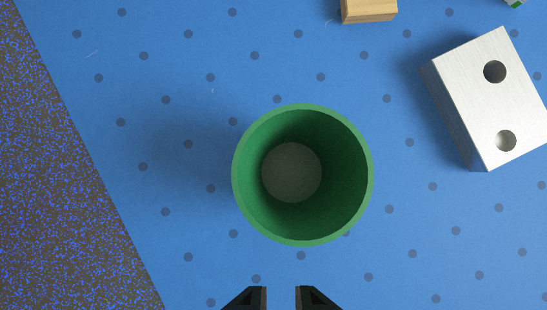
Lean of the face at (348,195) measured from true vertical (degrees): 8
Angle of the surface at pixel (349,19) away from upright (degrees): 1
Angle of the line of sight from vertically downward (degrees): 3
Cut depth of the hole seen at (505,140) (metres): 0.008
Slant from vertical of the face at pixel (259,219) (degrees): 8
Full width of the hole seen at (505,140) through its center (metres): 0.015
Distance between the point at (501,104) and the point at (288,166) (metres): 0.148
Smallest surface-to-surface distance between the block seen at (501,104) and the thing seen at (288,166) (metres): 0.088
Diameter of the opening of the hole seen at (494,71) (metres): 0.016
